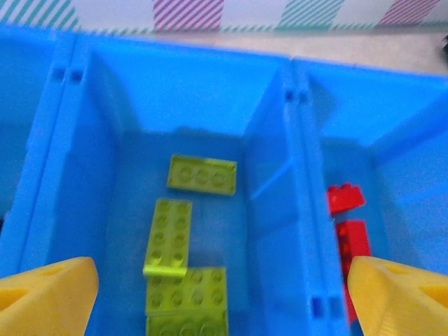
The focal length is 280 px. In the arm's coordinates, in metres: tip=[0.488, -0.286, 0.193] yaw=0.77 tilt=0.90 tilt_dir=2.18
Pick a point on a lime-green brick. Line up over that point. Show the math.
Lime-green brick: at (201, 290)
Going straight down, the gripper lands at: (186, 285)
Error right in the image ≈ 0.011 m
Error up in the image ≈ -0.004 m
Image right, in the arm's axes = (cos(yaw), sin(yaw)) = (cos(0.77), sin(0.77)) = (0.718, 0.696)
Image up, in the arm's axes = (-sin(yaw), cos(yaw)) = (-0.696, 0.718)
Move = error right * image right + error up * image up = 0.011 * (0.718, 0.696) + (-0.004) * (-0.696, 0.718) = (0.011, 0.005) m
Goal = tip + move = (0.488, -0.286) + (0.011, 0.005) = (0.499, -0.281) m
Length of the move = sqrt(0.011^2 + 0.005^2) = 0.012 m
Lined up to begin with (within 0.02 m)? 0.012 < 0.02, so yes
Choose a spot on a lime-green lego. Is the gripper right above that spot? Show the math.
Lime-green lego: at (197, 174)
Going straight down, the gripper lands at: (186, 285)
Error right in the image ≈ 0.007 m
Error up in the image ≈ 0.099 m
Image right, in the arm's axes = (cos(yaw), sin(yaw)) = (cos(0.77), sin(0.77)) = (0.718, 0.696)
Image up, in the arm's axes = (-sin(yaw), cos(yaw)) = (-0.696, 0.718)
Move = error right * image right + error up * image up = 0.007 * (0.718, 0.696) + 0.099 * (-0.696, 0.718) = (-0.064, 0.076) m
Goal = tip + move = (0.488, -0.286) + (-0.064, 0.076) = (0.424, -0.210) m
Length of the move = sqrt((-0.064)^2 + 0.076^2) = 0.099 m
Lined up (within 0.02 m)? 0.099 >= 0.02, so no
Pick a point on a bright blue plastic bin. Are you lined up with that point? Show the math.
Bright blue plastic bin: at (35, 57)
Going straight down, the gripper lands at: (186, 285)
Error right in the image ≈ -0.125 m
Error up in the image ≈ 0.155 m
Image right, in the arm's axes = (cos(yaw), sin(yaw)) = (cos(0.77), sin(0.77)) = (0.718, 0.696)
Image up, in the arm's axes = (-sin(yaw), cos(yaw)) = (-0.696, 0.718)
Move = error right * image right + error up * image up = -0.125 * (0.718, 0.696) + 0.155 * (-0.696, 0.718) = (-0.198, 0.024) m
Goal = tip + move = (0.488, -0.286) + (-0.198, 0.024) = (0.290, -0.262) m
Length of the move = sqrt((-0.198)^2 + 0.024^2) = 0.199 m
Lined up (within 0.02 m)? 0.199 >= 0.02, so no
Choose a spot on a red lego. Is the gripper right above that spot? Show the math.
Red lego: at (344, 199)
Going straight down, the gripper lands at: (186, 285)
Error right in the image ≈ 0.147 m
Error up in the image ≈ 0.074 m
Image right, in the arm's axes = (cos(yaw), sin(yaw)) = (cos(0.77), sin(0.77)) = (0.718, 0.696)
Image up, in the arm's axes = (-sin(yaw), cos(yaw)) = (-0.696, 0.718)
Move = error right * image right + error up * image up = 0.147 * (0.718, 0.696) + 0.074 * (-0.696, 0.718) = (0.054, 0.155) m
Goal = tip + move = (0.488, -0.286) + (0.054, 0.155) = (0.542, -0.131) m
Length of the move = sqrt(0.054^2 + 0.155^2) = 0.164 m
Lined up (within 0.02 m)? 0.164 >= 0.02, so no
